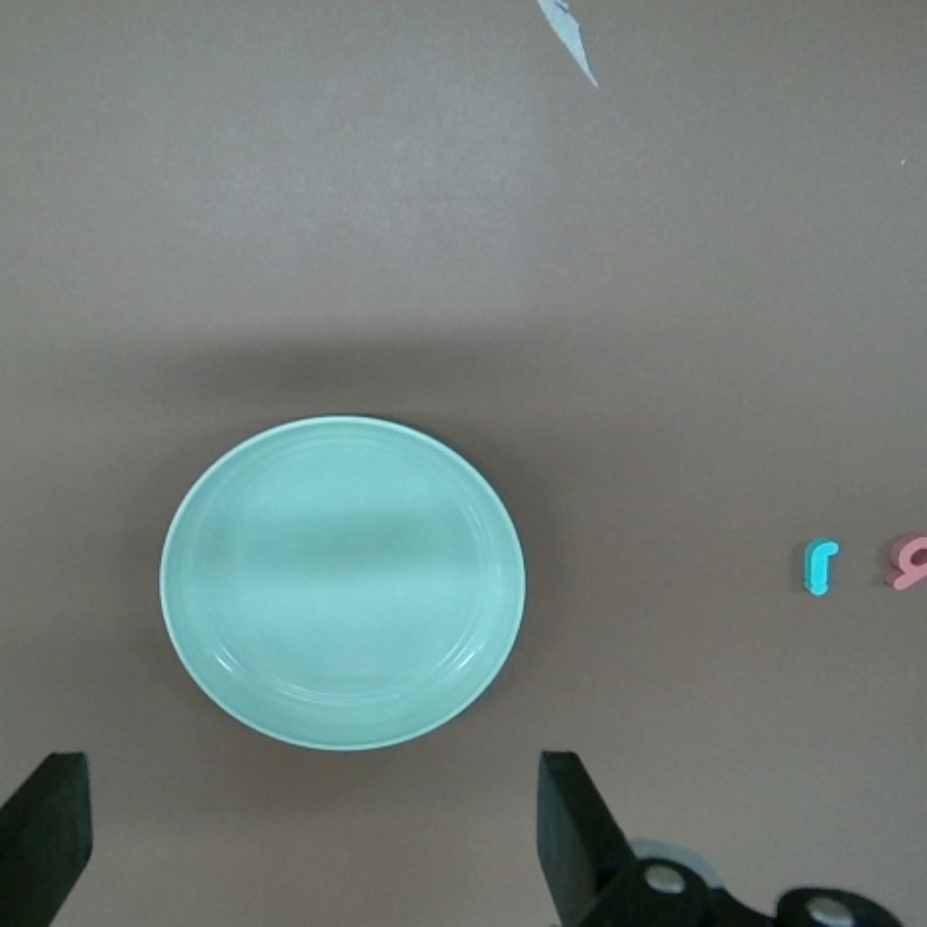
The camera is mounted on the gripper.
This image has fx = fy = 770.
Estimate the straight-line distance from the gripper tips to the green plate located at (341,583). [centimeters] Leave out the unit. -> 27.2
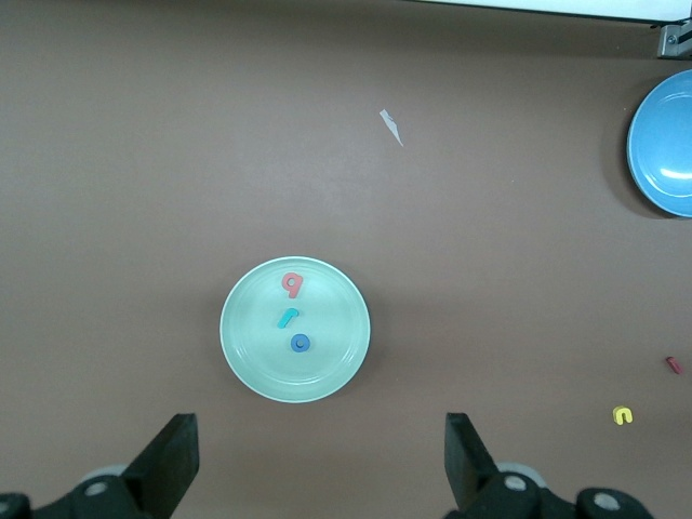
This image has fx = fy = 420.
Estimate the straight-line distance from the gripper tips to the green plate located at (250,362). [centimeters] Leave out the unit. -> 43.1
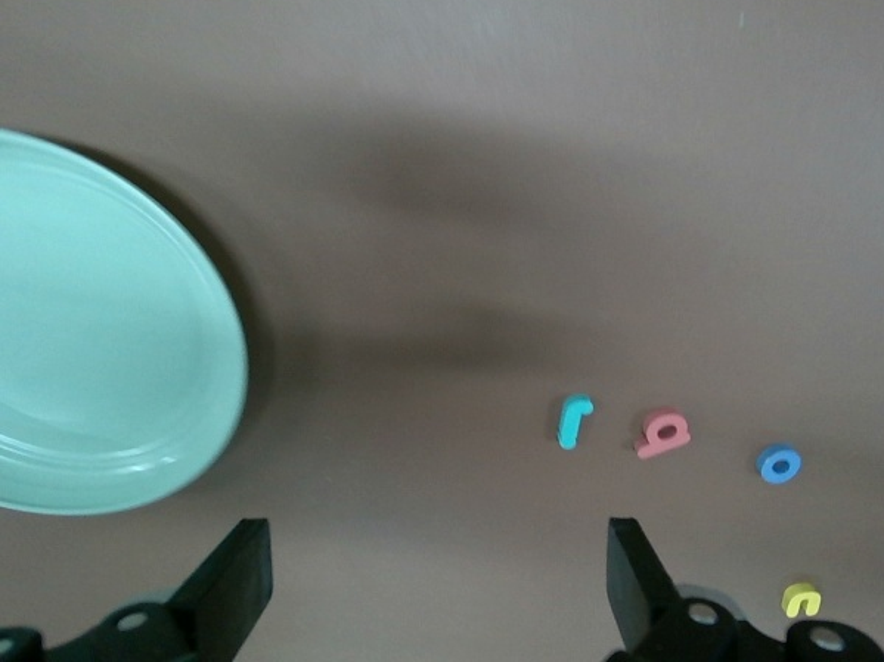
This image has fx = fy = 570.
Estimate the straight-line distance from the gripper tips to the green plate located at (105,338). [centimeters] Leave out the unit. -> 22.3
